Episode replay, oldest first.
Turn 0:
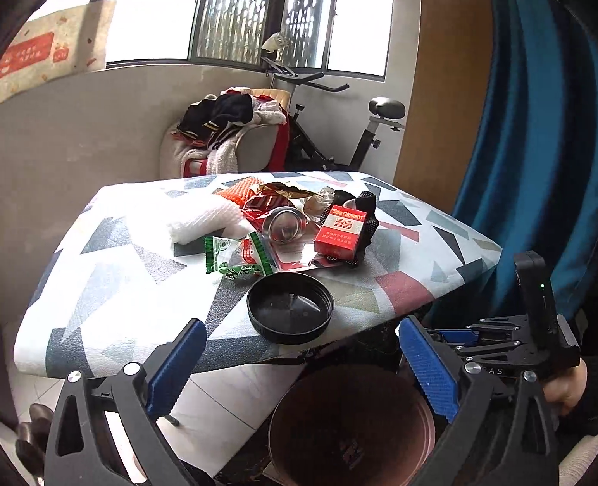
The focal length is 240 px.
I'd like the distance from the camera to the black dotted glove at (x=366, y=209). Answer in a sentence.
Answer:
The scene depth at the black dotted glove at (x=366, y=209) is 14.6 inches.
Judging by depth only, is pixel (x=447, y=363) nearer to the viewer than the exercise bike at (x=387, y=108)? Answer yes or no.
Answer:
Yes
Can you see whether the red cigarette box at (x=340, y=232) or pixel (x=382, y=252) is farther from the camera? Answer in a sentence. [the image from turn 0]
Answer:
Between the red cigarette box at (x=340, y=232) and pixel (x=382, y=252), the greater distance from the camera belongs to pixel (x=382, y=252).
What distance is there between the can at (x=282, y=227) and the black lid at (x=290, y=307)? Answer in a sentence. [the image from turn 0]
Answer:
The real-world distance between the can at (x=282, y=227) and the black lid at (x=290, y=307) is approximately 4.4 inches.
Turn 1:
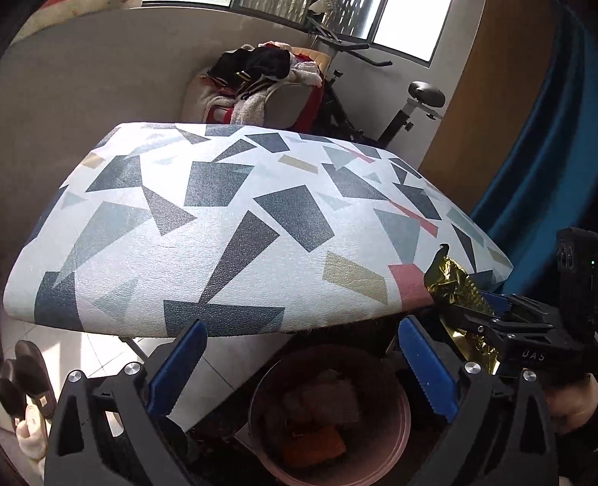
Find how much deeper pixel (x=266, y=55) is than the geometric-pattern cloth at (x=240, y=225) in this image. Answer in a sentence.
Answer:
The front-to-back separation from the geometric-pattern cloth at (x=240, y=225) back to pixel (x=266, y=55) is 19.0 inches.
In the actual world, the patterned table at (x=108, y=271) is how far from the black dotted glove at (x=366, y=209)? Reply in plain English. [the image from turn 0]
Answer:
Straight-line distance, the patterned table at (x=108, y=271) to the black dotted glove at (x=366, y=209): 16.2 inches.
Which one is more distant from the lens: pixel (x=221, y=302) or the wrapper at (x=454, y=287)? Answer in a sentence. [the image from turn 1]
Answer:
Of pixel (x=221, y=302) and the wrapper at (x=454, y=287), the one farther from the camera is pixel (x=221, y=302).
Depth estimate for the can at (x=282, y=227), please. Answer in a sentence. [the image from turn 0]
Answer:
The range from the camera to the can at (x=282, y=227) is 12.8 inches.
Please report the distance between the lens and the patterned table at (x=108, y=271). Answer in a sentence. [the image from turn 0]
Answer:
Along the camera's viewing axis, the patterned table at (x=108, y=271) is 10.3 inches out.
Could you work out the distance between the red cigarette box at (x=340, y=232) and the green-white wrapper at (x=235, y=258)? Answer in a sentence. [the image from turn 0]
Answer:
A straight line from the red cigarette box at (x=340, y=232) to the green-white wrapper at (x=235, y=258) would be 5.7 inches long.
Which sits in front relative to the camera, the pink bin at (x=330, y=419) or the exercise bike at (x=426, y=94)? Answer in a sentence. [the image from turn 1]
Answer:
Of the pink bin at (x=330, y=419) and the exercise bike at (x=426, y=94), the lower depth value goes to the pink bin.
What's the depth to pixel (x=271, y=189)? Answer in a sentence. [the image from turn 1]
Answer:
The scene depth at pixel (x=271, y=189) is 14.9 inches.
